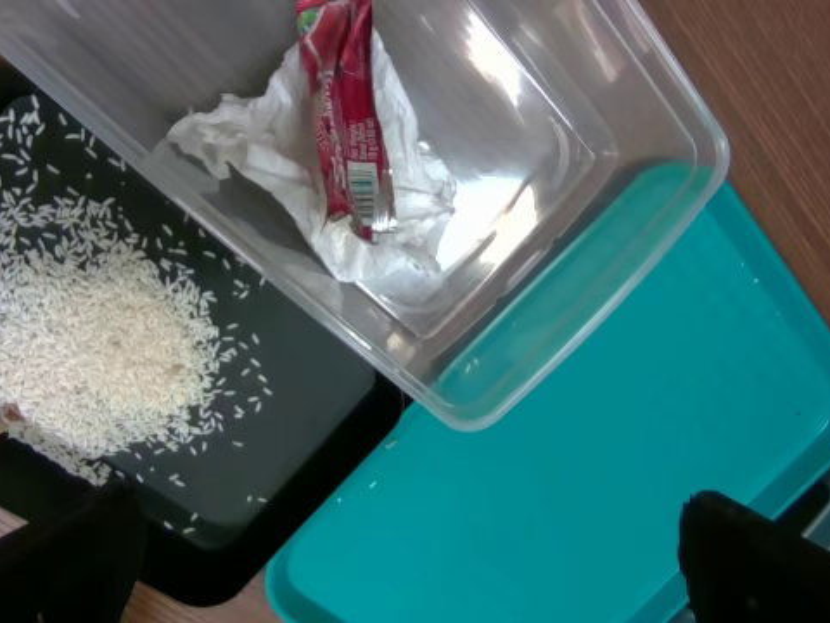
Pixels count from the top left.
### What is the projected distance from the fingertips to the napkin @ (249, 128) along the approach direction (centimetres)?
About 20.3 cm

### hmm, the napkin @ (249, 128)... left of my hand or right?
Left

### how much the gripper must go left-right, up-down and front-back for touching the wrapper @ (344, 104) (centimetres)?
Left: 3.5 cm, up: 4.3 cm, forward: 22.0 cm

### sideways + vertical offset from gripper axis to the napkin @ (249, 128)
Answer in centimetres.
Left: 7.8 cm, up: 3.4 cm

